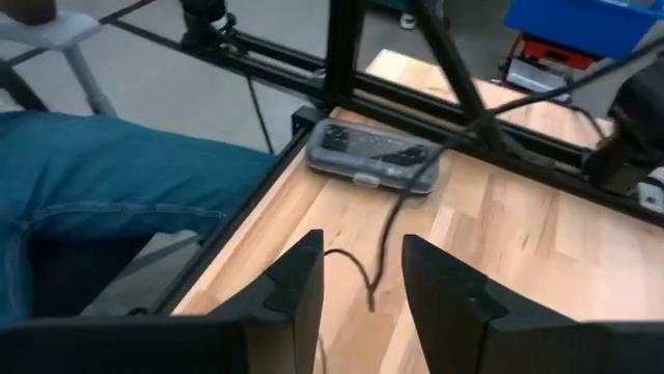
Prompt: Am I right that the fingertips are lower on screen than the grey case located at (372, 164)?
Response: yes

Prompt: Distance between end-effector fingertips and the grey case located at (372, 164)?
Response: about 28.2 cm

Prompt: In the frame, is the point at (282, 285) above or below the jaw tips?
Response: below

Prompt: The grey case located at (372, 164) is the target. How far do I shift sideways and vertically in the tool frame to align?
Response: right 3.4 cm; down 5.4 cm

